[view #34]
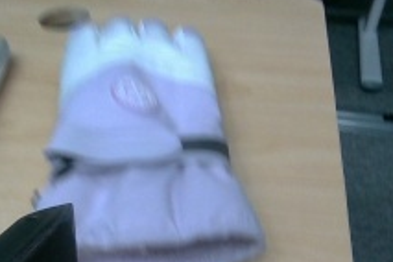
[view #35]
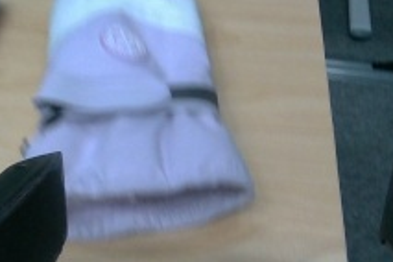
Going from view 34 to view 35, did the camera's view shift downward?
Yes.

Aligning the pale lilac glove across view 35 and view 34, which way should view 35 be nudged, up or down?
Down.

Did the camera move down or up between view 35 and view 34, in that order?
Up.

